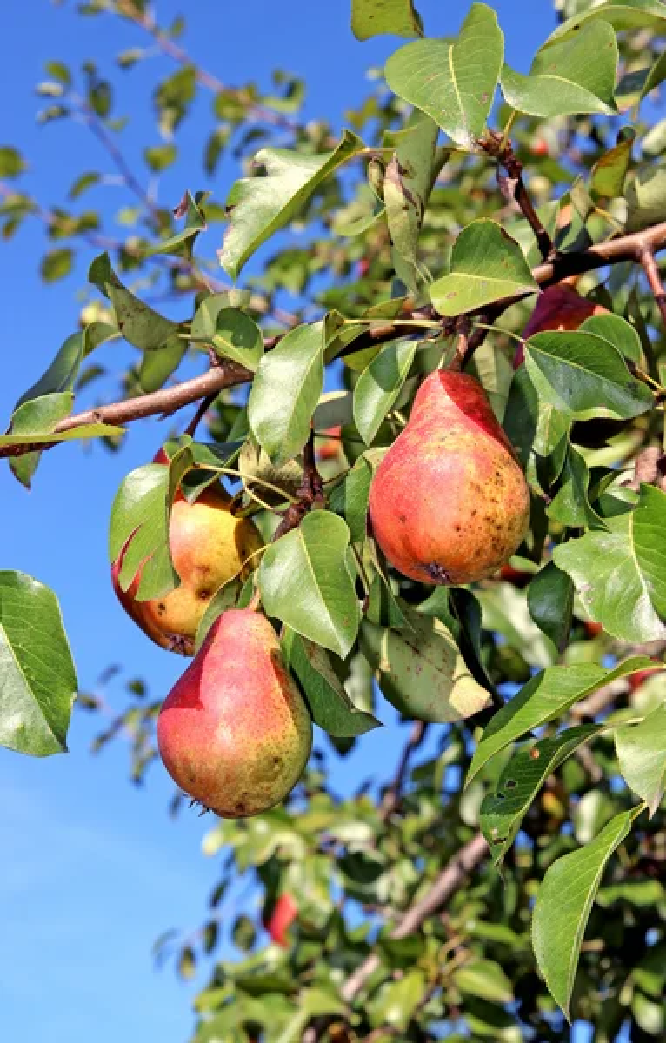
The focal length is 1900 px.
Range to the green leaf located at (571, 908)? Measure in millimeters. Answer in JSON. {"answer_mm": 771}
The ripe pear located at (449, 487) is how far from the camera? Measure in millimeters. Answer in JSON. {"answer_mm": 804}
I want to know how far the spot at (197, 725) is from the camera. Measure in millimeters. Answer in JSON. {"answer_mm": 838}
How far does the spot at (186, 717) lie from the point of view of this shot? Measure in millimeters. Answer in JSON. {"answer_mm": 843}
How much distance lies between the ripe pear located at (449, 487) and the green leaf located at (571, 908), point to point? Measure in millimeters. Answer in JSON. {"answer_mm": 180}
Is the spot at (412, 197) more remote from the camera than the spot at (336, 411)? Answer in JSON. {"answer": false}
